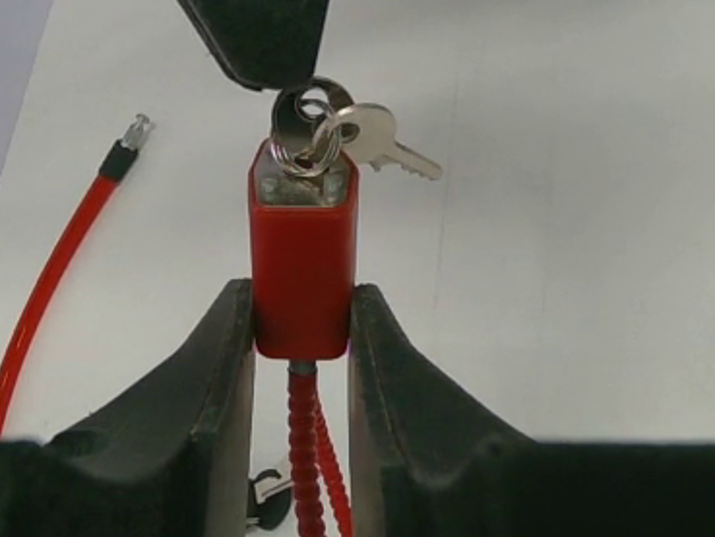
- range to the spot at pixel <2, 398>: 51 centimeters.
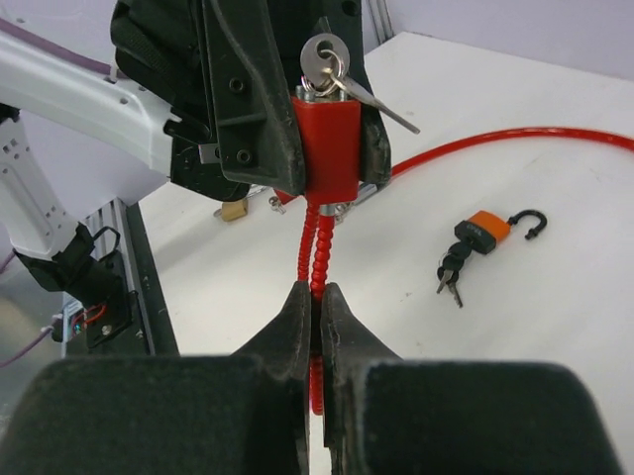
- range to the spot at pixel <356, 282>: 46 centimeters.
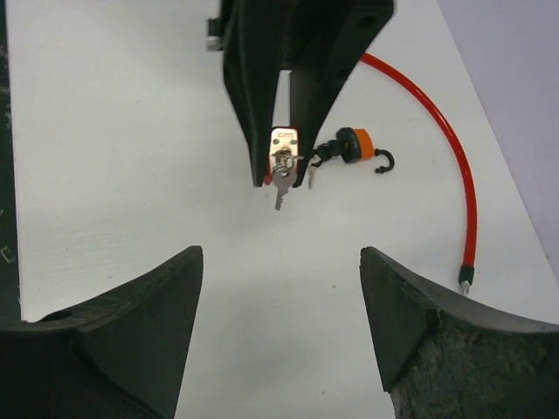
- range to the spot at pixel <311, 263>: 39 centimeters.
